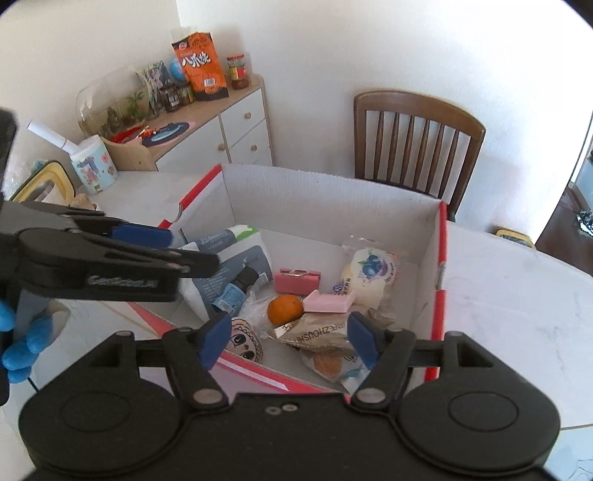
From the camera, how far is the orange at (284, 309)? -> About 26.6 centimeters from the camera.
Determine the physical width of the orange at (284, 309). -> 3.9 centimeters
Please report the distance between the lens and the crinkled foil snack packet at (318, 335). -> Estimated at 23.2 centimeters.
